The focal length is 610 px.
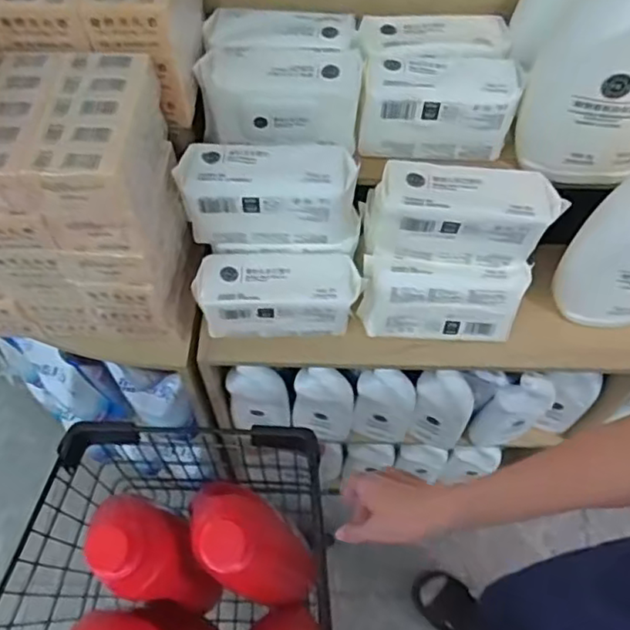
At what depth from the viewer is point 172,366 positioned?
80.2cm

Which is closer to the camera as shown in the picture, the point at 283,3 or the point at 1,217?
the point at 1,217

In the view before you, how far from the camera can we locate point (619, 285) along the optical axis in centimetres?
74.2

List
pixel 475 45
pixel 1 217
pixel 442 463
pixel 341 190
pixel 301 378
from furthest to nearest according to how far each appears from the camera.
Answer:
pixel 442 463 → pixel 301 378 → pixel 475 45 → pixel 341 190 → pixel 1 217

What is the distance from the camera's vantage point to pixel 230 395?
36.45 inches

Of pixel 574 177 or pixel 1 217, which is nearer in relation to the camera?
pixel 1 217

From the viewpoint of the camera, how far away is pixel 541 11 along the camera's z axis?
70.6 cm

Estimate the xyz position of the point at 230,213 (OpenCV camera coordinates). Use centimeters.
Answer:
(-9.8, -11.6, 70.4)

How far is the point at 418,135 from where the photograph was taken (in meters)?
0.76

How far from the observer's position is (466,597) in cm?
126.0

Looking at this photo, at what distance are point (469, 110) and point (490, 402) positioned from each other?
0.45 m

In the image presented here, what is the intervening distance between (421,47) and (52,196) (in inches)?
18.56

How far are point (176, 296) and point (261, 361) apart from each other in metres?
0.14

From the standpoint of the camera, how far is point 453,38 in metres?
0.77

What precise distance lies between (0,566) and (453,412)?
108.7 cm

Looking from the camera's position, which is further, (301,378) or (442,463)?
(442,463)

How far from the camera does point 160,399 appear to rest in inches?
36.20

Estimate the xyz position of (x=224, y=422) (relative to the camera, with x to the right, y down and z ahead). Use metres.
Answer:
(-0.145, 0.172, 0.983)

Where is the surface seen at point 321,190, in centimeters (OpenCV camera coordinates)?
(0.7, -13.9, 67.8)

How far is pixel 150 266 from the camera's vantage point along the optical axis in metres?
0.65

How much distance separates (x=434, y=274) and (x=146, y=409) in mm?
487

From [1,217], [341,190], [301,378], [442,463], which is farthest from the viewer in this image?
[442,463]

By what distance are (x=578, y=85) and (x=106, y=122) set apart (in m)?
0.49
